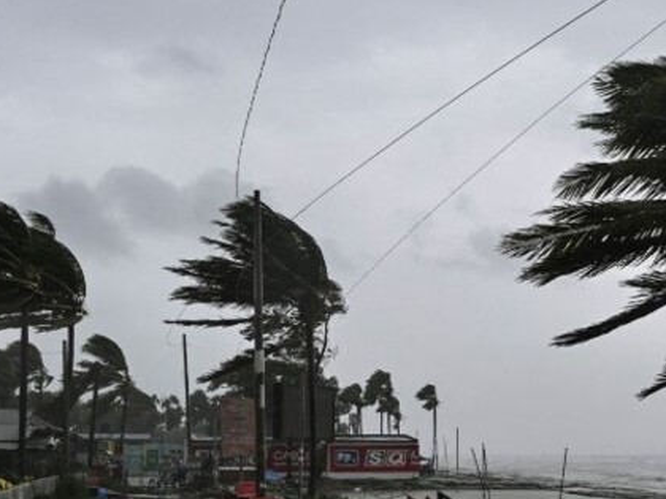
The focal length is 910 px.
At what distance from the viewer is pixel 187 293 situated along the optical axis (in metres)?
30.1

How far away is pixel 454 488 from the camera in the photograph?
187ft

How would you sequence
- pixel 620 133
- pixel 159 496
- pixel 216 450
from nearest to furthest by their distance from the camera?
pixel 620 133 → pixel 159 496 → pixel 216 450

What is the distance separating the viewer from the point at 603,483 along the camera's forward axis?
246 ft

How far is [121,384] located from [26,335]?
113 feet

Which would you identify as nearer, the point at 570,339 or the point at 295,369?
the point at 570,339

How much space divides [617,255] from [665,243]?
53 centimetres

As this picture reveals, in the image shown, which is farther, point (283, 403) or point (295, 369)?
point (295, 369)

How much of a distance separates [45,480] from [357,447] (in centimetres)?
3397

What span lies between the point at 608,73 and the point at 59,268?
20864mm

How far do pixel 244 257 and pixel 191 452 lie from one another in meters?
29.4

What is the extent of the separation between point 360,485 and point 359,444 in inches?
173

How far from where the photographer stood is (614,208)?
9163 mm

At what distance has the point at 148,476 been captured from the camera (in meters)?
59.9

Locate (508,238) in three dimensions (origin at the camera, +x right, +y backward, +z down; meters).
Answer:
(1.77, -9.30, -0.11)

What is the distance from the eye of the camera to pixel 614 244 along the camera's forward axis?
30.5ft

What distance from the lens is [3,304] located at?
26.9 meters

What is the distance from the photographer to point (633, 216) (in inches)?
351

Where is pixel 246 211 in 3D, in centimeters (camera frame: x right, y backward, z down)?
(-278, -2897, -122)

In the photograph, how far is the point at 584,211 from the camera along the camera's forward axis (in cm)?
931

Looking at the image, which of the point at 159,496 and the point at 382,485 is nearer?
the point at 159,496

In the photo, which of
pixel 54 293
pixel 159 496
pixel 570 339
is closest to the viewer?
pixel 570 339

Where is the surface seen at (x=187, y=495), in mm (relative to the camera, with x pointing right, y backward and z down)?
(-6290, -39175, 10629)
